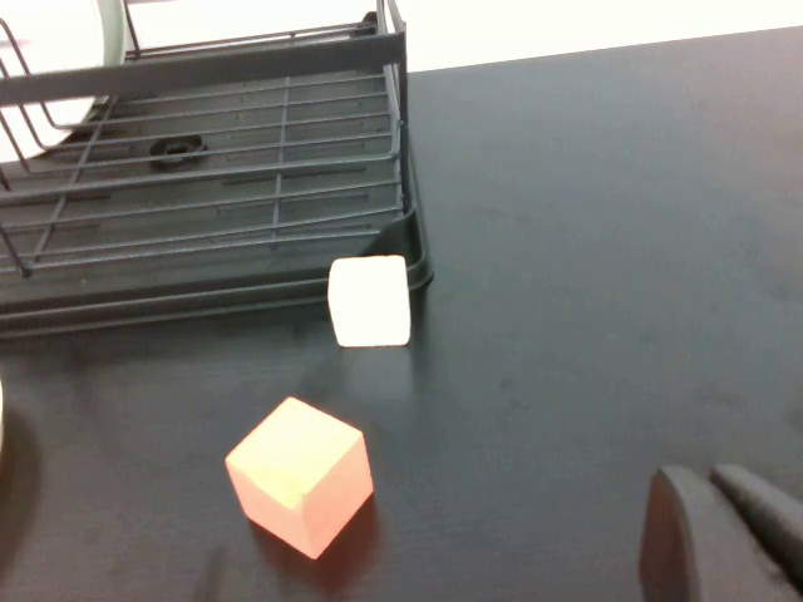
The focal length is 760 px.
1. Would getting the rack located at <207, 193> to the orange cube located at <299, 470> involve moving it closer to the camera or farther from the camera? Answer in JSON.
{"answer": "closer"}
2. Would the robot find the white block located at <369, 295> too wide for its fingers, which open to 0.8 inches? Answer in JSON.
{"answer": true}
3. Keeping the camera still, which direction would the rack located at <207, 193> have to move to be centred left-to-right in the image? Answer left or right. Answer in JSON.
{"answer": "right"}
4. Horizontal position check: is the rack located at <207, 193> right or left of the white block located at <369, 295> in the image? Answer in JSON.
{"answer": "left"}
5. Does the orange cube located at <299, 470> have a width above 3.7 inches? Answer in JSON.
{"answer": false}
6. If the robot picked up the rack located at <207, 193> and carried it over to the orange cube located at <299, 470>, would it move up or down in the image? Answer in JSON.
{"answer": "down"}
